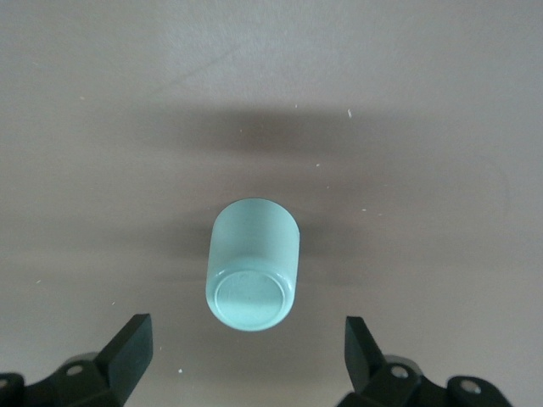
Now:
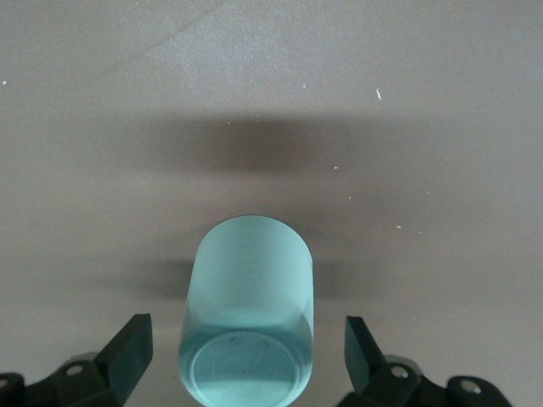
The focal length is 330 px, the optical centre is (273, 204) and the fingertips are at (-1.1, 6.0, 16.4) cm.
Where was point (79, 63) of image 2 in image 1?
[135, 85]
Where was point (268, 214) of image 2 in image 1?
[269, 196]
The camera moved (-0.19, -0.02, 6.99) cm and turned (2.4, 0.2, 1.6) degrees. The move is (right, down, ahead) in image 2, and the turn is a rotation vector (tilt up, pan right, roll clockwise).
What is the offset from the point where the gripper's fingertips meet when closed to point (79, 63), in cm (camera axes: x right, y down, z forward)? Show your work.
Match in image 1: (135, 85)
Lens distortion: small
Without the rotation = (135, 85) rotated by (-2.4, -0.2, -1.6) degrees = (133, 104)
Shift in x = 133 - 79 = 54 px
Pixels from centre = 133 - 273 = -140 px
Depth = (focal length * move right - pixels from centre * move ahead) / shift = (330 * (-0.19) - (-140) * 6.99) / 54 = (-62.7 - (-978.6)) / 54 = 915.9 / 54 = 17.0 cm
Right of the camera ~ -10.2 cm
Down from the camera ~ -7.4 cm
Offset = (right, down, depth) - fingertips = (-10.2, -7.4, 17.0) - (-1.1, 6.0, 16.4) = (-9.1, -13.4, 0.6) cm
Between the fingers? no
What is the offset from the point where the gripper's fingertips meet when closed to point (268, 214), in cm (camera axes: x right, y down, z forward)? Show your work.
Match in image 1: (269, 196)
Lens distortion: small
Without the rotation = (269, 196) rotated by (-2.4, -0.2, -1.6) degrees = (268, 210)
Shift in y = 210 - 214 = -4 px, too small to triangulate
Estimated depth ~ 19.6 cm
Right of the camera = (x - centre x) * depth / focal length = (268 - 273) * 19.6 / 330 = -0.3 cm
Down from the camera = (y - centre y) * depth / focal length = (214 - 204) * 19.6 / 330 = 0.6 cm
Offset = (right, down, depth) - fingertips = (-0.3, 0.6, 19.6) - (-1.1, 6.0, 16.4) = (0.8, -5.4, 3.2) cm
Between the fingers? no
